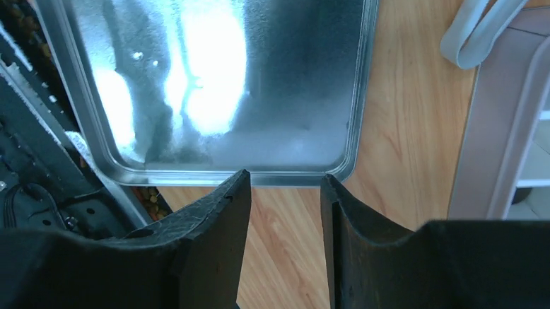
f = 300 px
fingertips to the metal tin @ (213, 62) under 6.4 centimetres?
Answer:
no
